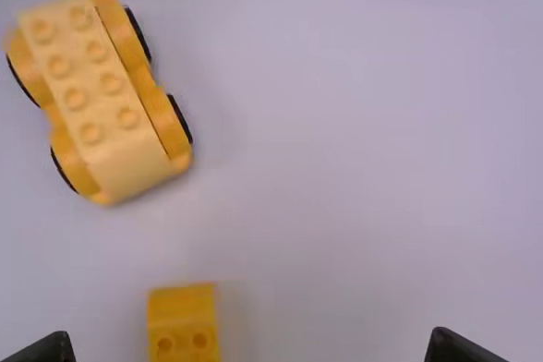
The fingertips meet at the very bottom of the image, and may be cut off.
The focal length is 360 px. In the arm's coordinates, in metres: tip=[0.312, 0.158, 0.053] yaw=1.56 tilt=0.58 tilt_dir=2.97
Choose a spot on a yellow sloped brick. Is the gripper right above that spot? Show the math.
Yellow sloped brick: at (185, 352)
Where the gripper would land: (232, 307)
Error right in the picture ≈ -0.023 m
Error up in the picture ≈ -0.016 m
Picture right, in the arm's axes = (cos(yaw), sin(yaw)) = (cos(1.56), sin(1.56)) = (0.011, 1.000)
Picture up, in the arm's axes = (-sin(yaw), cos(yaw)) = (-1.000, 0.011)
Move = error right · picture right + error up · picture up = -0.023 · (0.011, 1.000) + (-0.016) · (-1.000, 0.011) = (0.016, -0.023) m
New position = tip + move = (0.312, 0.158) + (0.016, -0.023) = (0.328, 0.135) m
Distance to move = √(0.016² + (-0.023)²) = 0.028 m
Lined up (within 0.02 m)? 0.028 ≥ 0.02, so no
